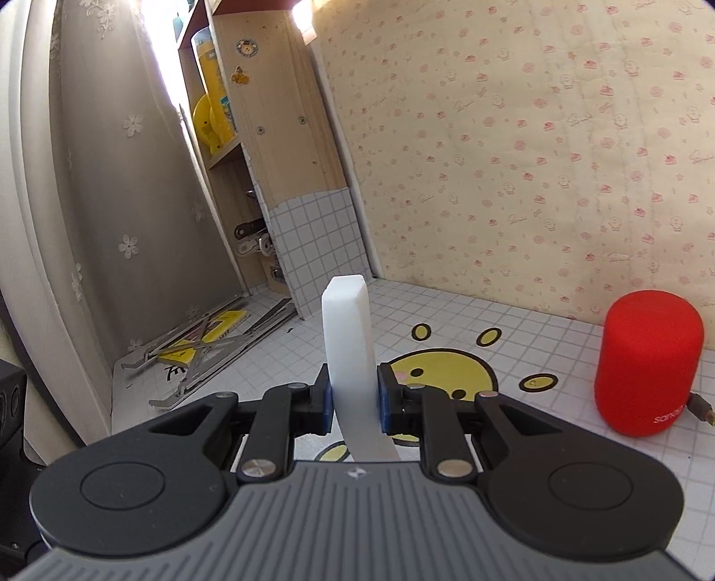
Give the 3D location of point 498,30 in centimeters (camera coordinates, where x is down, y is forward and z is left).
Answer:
(-22.7, 20.5, -12.2)

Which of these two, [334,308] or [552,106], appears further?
[552,106]

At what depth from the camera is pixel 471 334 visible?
327 millimetres

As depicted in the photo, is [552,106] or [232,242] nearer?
[552,106]

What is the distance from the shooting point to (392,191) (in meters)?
0.41

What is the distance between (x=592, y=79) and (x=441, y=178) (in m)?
0.20

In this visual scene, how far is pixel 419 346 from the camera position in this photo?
33.3cm

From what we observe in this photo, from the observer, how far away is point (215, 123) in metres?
0.43

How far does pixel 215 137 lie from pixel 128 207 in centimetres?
18.2

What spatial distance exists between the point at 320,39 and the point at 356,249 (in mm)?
319

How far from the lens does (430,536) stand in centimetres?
4.0

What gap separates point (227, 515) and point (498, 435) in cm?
5.8

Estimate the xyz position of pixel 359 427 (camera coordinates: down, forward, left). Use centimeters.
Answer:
(4.8, 11.2, 0.0)

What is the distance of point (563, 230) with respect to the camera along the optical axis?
0.872ft

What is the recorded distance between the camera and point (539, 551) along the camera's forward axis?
33 millimetres

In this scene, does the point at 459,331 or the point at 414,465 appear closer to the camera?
the point at 414,465

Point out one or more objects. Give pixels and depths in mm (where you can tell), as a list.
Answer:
- red cylindrical speaker (648,362)
- folded metal stand (210,353): 414 mm

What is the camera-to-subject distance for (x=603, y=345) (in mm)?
171
